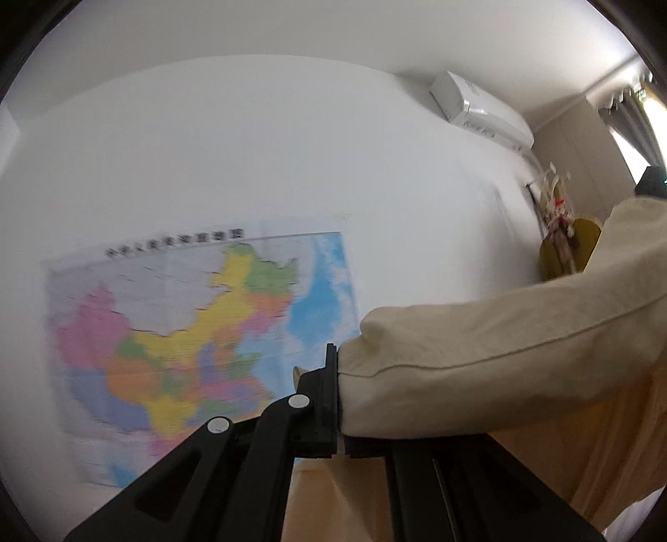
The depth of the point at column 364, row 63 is 0.40 meters.
